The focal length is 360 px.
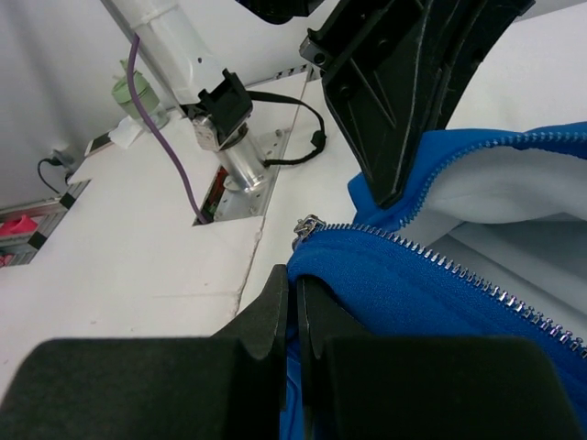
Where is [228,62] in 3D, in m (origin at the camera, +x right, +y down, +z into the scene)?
(-0.166, -0.376, 0.835)

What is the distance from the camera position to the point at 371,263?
0.112m

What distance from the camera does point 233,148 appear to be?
1.752 ft

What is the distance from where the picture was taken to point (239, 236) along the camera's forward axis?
1.682ft

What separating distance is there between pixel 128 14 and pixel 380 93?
360 mm

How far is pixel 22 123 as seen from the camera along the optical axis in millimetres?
1129

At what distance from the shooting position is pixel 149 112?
0.851 metres

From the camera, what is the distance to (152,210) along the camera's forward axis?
65.2 centimetres

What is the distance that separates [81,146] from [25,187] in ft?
1.241

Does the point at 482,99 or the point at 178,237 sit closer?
the point at 482,99

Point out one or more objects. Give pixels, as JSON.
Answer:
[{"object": "metal zipper slider", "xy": [308, 225]}]

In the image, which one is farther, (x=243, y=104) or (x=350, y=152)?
(x=350, y=152)

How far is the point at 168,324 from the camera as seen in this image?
454 mm

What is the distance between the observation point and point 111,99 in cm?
96.5

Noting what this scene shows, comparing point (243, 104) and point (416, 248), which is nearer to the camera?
point (416, 248)

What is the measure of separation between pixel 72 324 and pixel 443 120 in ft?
1.888

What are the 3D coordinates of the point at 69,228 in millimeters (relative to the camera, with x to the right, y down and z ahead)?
(-476, 9, 736)

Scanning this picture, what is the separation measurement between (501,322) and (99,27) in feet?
3.255
